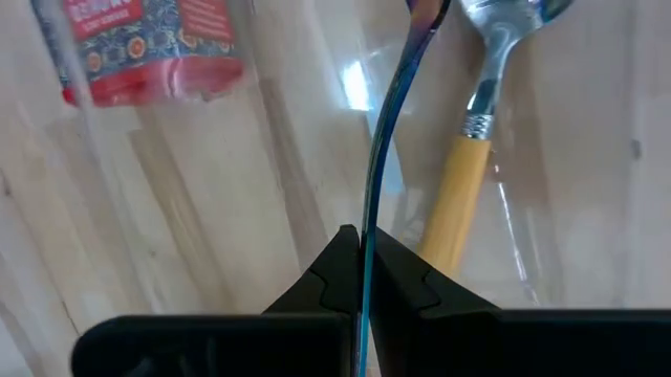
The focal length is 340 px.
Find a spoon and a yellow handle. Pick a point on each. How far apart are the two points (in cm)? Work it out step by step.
Spoon: pixel (506, 20), depth ≈ 11.8 cm
Yellow handle: pixel (446, 231), depth ≈ 13.4 cm
Gap across the image ≈ 7.8 cm
Depth gap = 13.4 - 11.8 = 1.6 cm
Total distance = √(gap across the image² + depth gap²) = √(7.8² + 1.6²) = 8.0 cm
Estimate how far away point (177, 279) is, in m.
0.209
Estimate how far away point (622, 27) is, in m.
0.117
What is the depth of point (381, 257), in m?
0.085
